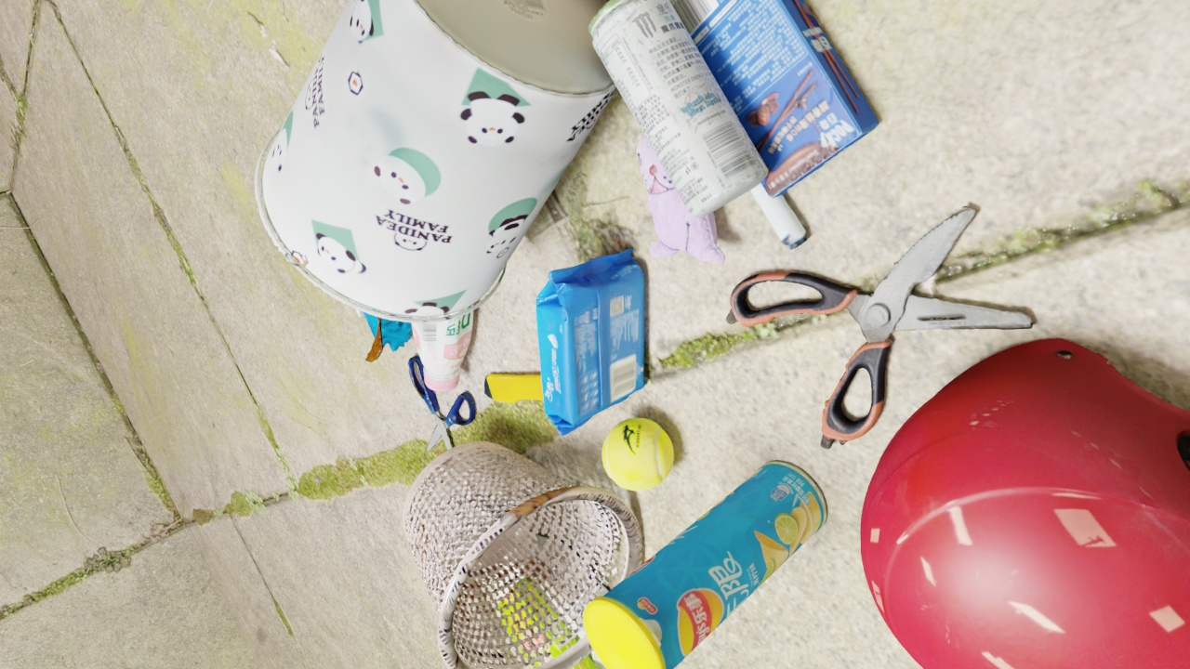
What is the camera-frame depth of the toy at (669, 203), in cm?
64.1
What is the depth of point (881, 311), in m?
0.58
